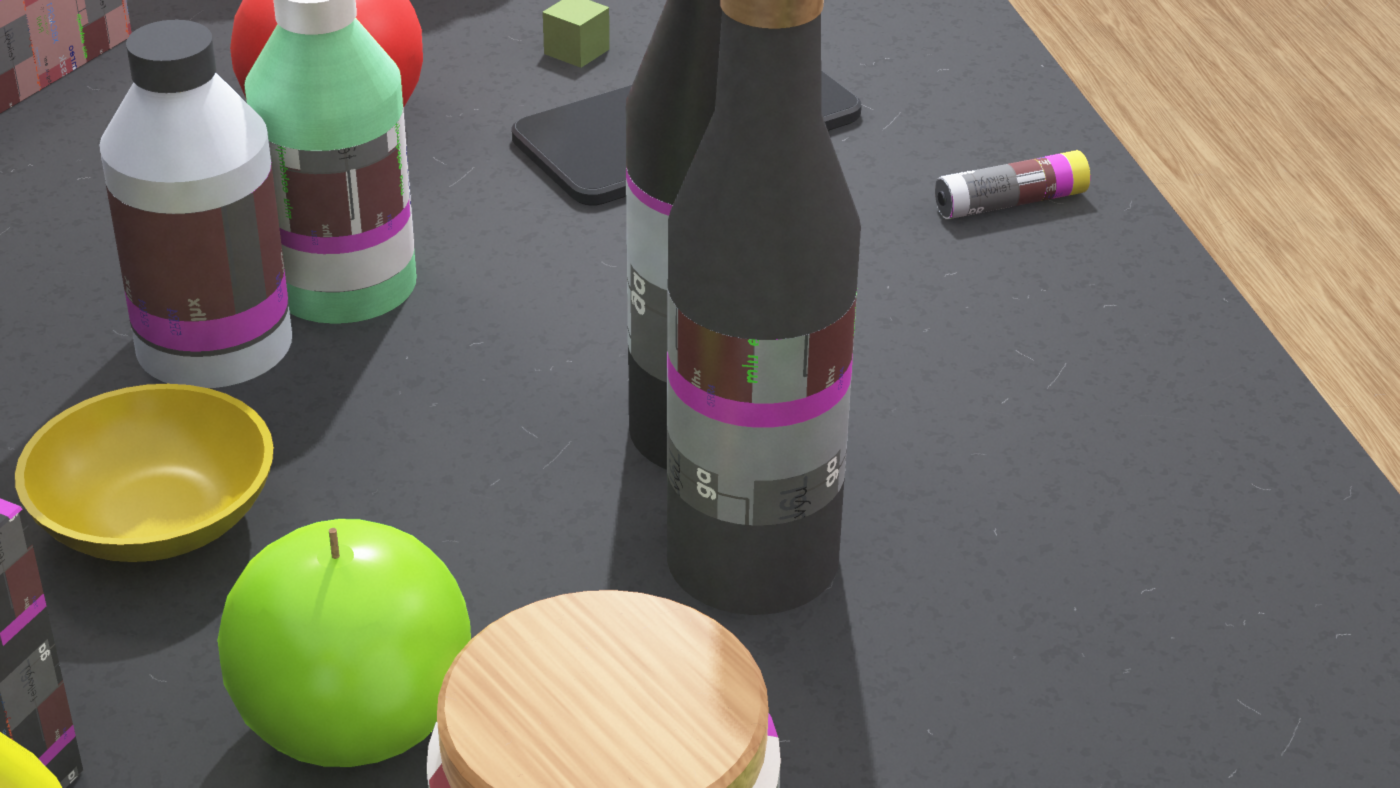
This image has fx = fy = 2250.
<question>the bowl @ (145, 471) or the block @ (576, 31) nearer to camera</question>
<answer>bowl</answer>
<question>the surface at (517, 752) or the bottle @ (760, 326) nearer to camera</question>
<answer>surface at (517, 752)</answer>
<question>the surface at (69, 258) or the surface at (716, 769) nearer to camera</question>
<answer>surface at (716, 769)</answer>
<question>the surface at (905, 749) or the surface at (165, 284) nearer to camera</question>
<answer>surface at (905, 749)</answer>
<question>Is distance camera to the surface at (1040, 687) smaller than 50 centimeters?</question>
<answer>Nope</answer>
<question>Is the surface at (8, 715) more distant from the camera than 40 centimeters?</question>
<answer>Yep</answer>
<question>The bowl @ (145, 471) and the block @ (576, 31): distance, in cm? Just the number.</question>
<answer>33.6</answer>
